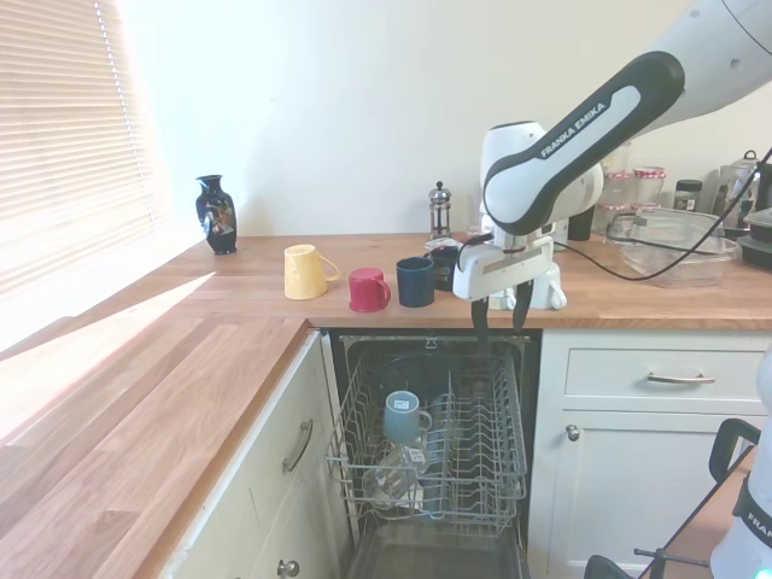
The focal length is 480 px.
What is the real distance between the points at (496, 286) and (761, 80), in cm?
40.8
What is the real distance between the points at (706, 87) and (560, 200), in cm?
18.2
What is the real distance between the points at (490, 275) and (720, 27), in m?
0.407
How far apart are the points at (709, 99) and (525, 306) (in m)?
0.433
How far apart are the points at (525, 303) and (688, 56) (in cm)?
45.3
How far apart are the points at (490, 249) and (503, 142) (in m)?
0.156
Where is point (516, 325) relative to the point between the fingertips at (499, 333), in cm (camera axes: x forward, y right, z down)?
1.7, 3.4, -1.3
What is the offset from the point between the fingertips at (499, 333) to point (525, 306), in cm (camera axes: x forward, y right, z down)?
-0.1, 4.4, -4.6
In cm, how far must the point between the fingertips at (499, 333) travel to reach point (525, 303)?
6.8
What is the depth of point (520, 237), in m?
0.729
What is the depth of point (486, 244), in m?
0.747
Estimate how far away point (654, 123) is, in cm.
49.1
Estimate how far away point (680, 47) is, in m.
0.462
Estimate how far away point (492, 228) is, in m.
0.733
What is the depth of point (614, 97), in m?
0.493
